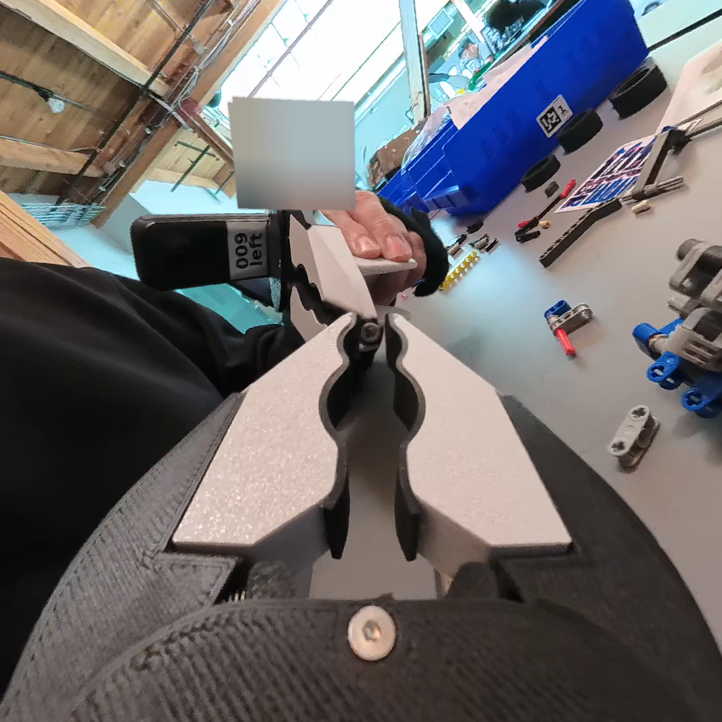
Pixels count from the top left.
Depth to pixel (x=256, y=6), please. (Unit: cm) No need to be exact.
441
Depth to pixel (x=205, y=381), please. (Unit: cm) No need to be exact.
39
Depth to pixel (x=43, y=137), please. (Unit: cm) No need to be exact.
393
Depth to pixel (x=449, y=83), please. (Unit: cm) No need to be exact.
407
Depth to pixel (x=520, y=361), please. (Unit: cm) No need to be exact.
24
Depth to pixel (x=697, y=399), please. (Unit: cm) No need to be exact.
13
